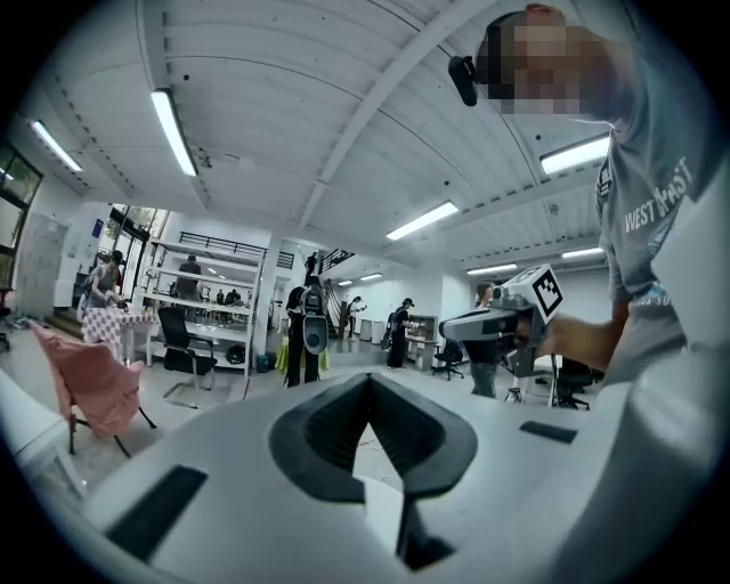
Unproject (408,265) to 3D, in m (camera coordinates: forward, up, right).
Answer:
(4.320, 0.707, 1.090)

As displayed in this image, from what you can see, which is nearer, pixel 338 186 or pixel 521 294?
pixel 521 294

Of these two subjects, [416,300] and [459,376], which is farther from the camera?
[416,300]

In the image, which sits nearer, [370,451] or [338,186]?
[370,451]

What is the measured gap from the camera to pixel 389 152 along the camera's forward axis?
143.6 cm

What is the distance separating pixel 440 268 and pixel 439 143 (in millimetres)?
2987

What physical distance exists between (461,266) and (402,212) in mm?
2724

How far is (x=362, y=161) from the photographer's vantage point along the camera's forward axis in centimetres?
158.7

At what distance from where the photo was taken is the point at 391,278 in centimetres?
510.4

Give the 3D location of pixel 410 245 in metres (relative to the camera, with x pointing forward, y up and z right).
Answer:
(3.219, 0.910, 0.844)

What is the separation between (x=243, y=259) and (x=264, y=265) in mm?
430

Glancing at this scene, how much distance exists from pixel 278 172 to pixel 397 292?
4004 millimetres

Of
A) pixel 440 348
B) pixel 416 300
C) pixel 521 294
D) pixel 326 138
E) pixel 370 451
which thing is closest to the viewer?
pixel 521 294

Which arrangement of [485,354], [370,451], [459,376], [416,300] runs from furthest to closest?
[416,300]
[459,376]
[370,451]
[485,354]

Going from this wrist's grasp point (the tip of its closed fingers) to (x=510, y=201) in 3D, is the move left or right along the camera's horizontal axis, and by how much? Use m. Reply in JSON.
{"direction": "right", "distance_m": 1.781}

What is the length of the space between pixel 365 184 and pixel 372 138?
0.659 metres

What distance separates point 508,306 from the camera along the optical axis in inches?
8.15

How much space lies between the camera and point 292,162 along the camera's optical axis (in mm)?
1620

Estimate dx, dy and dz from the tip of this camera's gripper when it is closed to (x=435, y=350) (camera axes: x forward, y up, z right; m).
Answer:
(3.580, -1.284, 1.567)

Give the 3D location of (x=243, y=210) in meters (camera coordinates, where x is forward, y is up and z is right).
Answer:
(2.546, 1.486, -2.215)

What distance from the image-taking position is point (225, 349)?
2301 mm

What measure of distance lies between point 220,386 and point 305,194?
111.92 inches

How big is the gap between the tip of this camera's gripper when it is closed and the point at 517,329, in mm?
216

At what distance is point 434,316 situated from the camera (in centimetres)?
380.8

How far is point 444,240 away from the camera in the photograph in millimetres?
3197

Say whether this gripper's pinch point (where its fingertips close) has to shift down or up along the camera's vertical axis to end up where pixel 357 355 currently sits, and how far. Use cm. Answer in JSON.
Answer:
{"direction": "down", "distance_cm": 133.7}

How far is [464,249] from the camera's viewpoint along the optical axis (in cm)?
345.4
